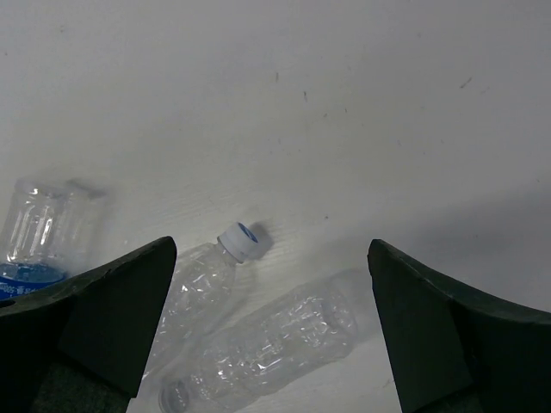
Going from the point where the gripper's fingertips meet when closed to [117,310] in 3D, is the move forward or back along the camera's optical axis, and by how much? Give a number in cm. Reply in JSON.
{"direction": "back", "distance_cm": 4.8}

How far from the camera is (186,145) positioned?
1.146 feet

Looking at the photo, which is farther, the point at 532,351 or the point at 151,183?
the point at 151,183

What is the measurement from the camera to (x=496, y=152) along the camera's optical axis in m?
0.296

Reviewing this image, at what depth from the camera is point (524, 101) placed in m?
0.296

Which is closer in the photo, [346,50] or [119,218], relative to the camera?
[346,50]

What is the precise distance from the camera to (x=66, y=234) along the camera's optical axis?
0.363m

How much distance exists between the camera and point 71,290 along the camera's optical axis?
88 mm

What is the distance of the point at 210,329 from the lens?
12.71 inches

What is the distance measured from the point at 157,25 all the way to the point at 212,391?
1.260 ft

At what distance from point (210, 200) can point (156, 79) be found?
0.485 feet

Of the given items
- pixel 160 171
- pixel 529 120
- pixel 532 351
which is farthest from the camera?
pixel 160 171

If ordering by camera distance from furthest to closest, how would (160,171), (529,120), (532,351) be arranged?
(160,171)
(529,120)
(532,351)

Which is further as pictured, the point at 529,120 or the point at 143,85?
the point at 143,85

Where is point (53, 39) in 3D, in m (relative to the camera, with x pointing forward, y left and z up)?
(0.390, 0.268, 0.193)

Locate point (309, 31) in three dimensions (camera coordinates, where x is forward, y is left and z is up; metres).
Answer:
(0.338, -0.026, 0.174)

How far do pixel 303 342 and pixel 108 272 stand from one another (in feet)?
0.794

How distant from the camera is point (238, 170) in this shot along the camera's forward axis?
0.337m

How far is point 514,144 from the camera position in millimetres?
294

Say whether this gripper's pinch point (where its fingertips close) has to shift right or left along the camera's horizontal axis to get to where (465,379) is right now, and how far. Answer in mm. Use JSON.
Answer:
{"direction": "right", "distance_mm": 44}

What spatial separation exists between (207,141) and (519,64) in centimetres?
29.9

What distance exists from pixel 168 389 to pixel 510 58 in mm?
446

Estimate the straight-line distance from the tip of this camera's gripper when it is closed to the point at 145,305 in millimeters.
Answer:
55

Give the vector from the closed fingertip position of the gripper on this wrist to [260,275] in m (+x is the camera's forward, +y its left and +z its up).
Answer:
(0.173, 0.016, -0.049)

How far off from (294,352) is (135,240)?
0.638 feet

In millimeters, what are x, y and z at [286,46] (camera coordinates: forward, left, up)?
(341, -3, 159)

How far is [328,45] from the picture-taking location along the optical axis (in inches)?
13.11
